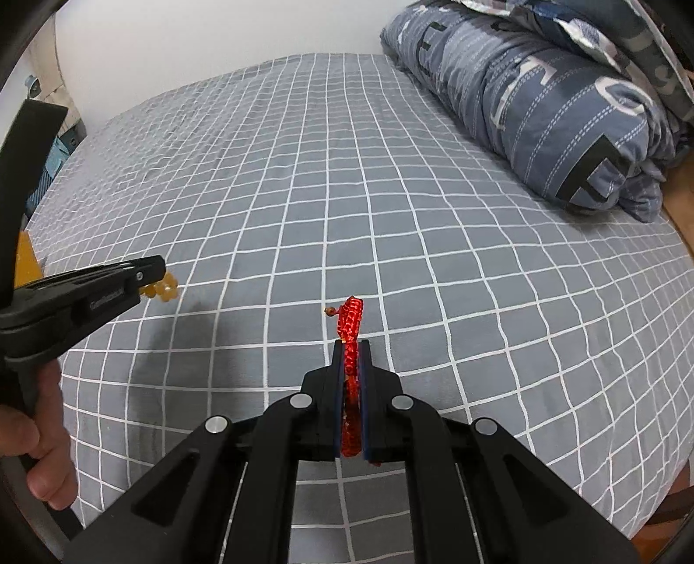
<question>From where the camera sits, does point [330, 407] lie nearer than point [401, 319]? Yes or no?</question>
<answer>Yes</answer>
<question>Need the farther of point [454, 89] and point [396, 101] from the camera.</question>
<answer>point [396, 101]</answer>
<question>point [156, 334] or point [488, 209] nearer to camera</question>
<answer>point [156, 334]</answer>
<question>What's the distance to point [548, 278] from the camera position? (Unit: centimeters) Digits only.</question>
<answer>22.0</answer>
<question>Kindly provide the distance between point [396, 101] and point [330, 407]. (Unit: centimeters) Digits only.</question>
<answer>67.6</answer>
